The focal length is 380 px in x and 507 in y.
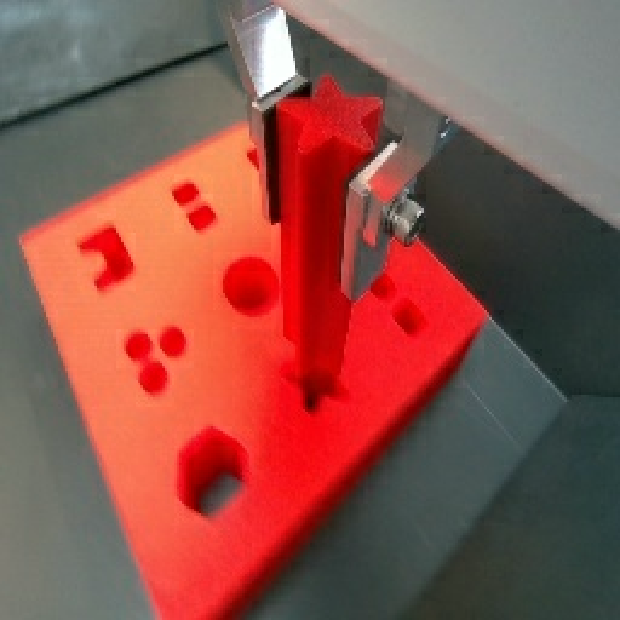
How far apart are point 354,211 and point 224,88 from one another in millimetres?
398

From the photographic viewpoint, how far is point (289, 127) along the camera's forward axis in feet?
0.405

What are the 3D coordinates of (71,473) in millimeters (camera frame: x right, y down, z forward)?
(-147, 78, 238)

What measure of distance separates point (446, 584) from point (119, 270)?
0.871 ft

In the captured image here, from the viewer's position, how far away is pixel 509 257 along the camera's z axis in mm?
288

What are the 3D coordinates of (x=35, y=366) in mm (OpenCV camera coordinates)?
(-194, 31, 271)

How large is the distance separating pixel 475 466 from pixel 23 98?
50.9 centimetres

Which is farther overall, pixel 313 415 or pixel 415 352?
pixel 415 352

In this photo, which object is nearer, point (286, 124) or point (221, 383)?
point (286, 124)

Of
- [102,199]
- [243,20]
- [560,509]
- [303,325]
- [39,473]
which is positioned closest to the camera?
[243,20]

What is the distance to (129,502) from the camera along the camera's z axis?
0.604 feet

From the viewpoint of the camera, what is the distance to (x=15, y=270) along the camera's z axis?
31.2cm

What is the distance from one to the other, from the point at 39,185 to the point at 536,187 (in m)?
0.429

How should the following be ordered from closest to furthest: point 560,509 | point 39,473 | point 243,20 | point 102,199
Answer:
point 243,20 < point 560,509 < point 39,473 < point 102,199

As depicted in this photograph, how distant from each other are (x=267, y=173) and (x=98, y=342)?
0.151 m

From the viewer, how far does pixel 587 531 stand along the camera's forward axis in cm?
19.3

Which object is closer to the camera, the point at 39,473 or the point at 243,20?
the point at 243,20

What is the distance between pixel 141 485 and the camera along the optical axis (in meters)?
0.188

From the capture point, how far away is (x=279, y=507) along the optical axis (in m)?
0.187

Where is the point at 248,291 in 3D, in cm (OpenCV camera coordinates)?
(-4.0, -1.0, 27.7)

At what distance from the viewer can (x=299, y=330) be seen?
6.56 inches

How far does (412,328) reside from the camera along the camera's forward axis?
0.256 m

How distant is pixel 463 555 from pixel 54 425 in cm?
26.9
